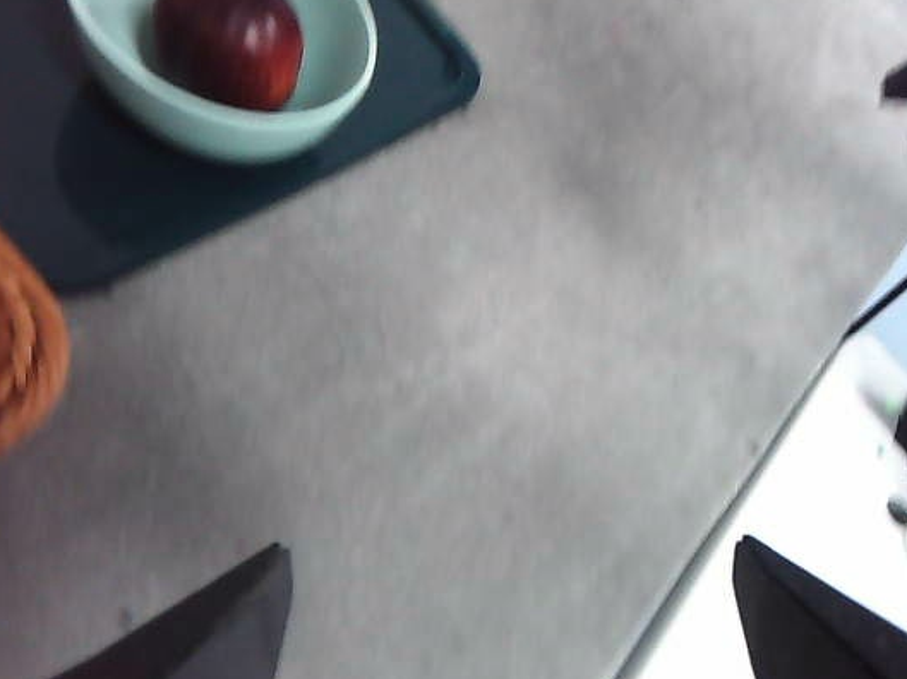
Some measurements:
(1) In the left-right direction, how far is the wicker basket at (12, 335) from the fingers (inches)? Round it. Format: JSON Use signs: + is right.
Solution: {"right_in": -6}
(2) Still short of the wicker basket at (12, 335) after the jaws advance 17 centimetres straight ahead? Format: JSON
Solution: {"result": false}
